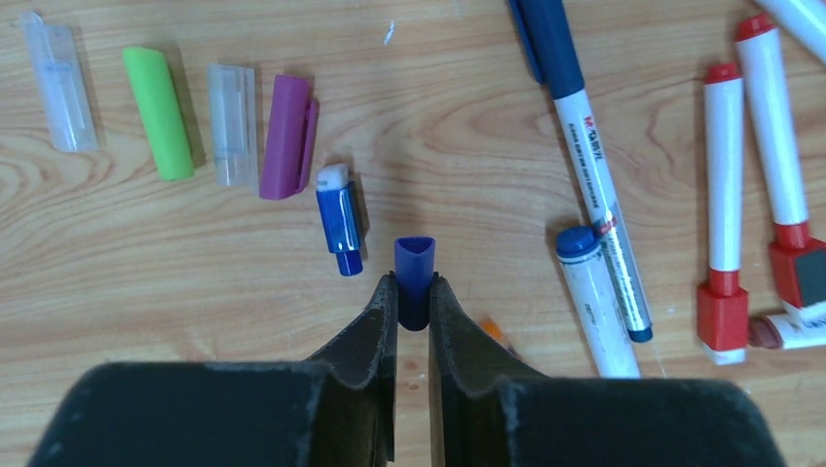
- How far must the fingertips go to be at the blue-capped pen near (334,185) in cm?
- It measures 4.5 cm.
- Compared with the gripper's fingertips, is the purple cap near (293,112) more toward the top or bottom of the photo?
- The purple cap near (293,112) is nearer the top of the photo than the gripper's fingertips.
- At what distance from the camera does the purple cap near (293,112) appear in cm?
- Estimated at 13.9 cm.
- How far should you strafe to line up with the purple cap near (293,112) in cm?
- Around 4.1 cm left.
